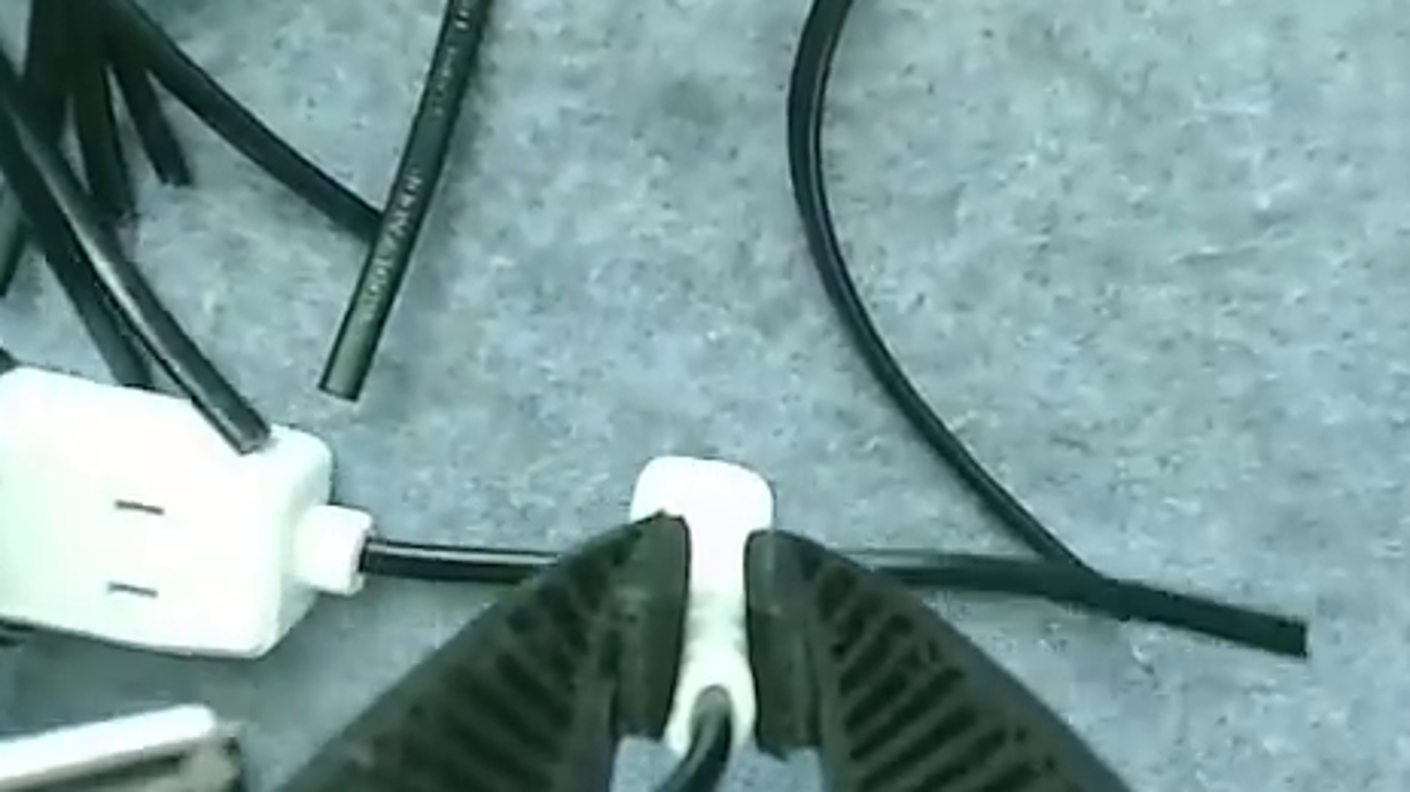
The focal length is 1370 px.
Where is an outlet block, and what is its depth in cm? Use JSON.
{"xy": [111, 510], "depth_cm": 17.0}
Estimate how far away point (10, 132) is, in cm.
17.3
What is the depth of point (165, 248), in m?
0.190
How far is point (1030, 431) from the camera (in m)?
0.191
